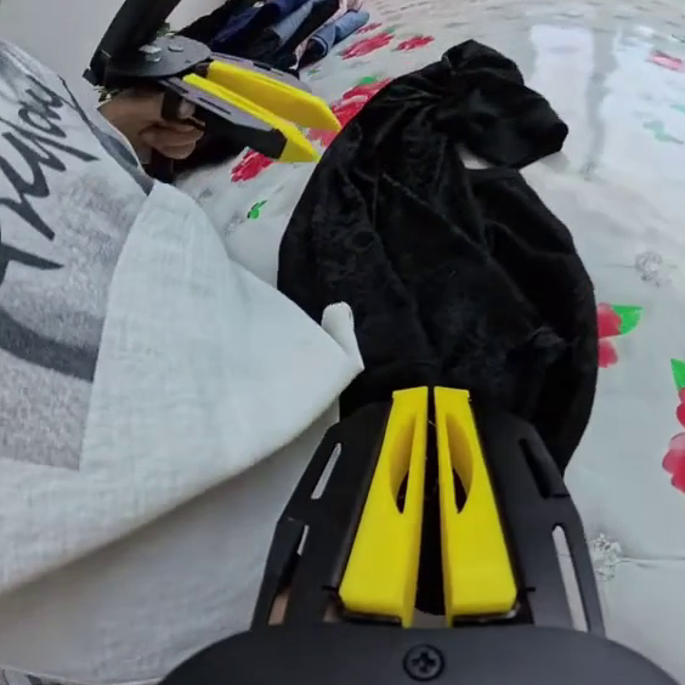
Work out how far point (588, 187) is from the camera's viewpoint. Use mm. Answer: 228 millimeters
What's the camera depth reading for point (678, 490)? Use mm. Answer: 123 millimeters
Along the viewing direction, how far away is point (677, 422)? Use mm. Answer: 139 millimeters
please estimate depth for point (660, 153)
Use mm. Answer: 207 millimeters
